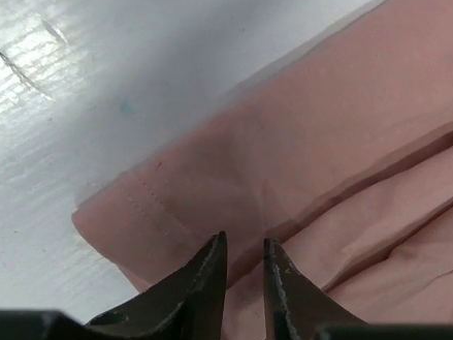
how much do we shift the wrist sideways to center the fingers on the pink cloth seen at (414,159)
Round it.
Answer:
Right by 8 centimeters
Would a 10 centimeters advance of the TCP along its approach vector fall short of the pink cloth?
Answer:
No
